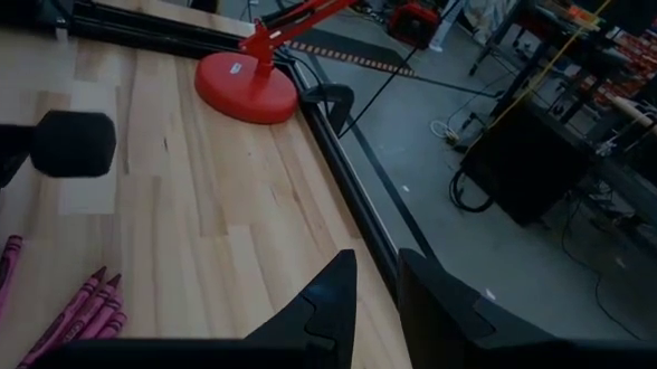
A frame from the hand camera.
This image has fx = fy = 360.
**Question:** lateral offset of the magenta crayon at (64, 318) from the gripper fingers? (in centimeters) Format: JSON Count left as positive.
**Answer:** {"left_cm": 20.2}

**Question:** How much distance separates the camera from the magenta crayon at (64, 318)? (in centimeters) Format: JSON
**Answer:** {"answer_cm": 24.7}

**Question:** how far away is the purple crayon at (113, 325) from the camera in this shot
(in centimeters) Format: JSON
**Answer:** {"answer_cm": 25.7}

